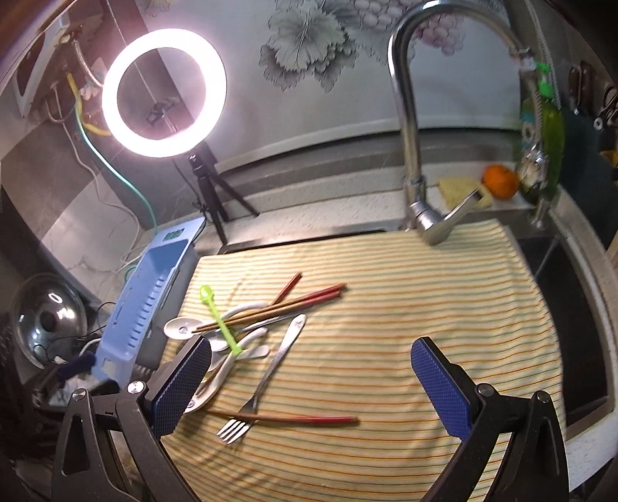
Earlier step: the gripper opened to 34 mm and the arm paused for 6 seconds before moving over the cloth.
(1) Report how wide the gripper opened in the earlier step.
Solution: 34 mm
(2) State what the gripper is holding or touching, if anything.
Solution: The gripper is open and isn't holding anything.
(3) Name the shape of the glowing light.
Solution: A round ring
(4) the depth at the spot at pixel (511, 266)? (Unit: centimeters)
Solution: 22.0
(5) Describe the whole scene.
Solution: An open gripper faces a striped cloth spread over a kitchen sink area, with a pile of chopsticks, spoons and a fork on it. A blue plastic basket sits to the left, and a metal faucet stands at the back. A lit lamp on a tripod, an orange fruit and a green bottle are also around the sink.
